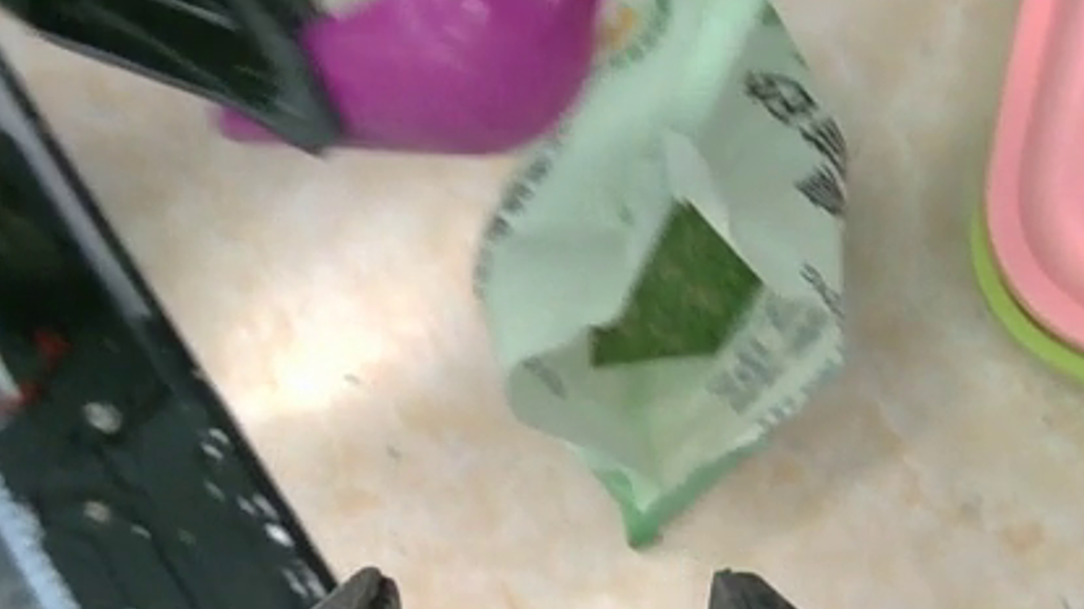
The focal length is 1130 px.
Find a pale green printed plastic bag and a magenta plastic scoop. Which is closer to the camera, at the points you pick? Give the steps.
Pale green printed plastic bag: at (662, 333), depth ~ 52.6 cm
Magenta plastic scoop: at (455, 58), depth ~ 24.7 cm
Compare the depths: 24.7 < 52.6
Closer to the camera: magenta plastic scoop
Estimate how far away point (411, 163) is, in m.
0.60
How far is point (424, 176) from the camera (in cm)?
59.8
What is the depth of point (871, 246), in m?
0.55
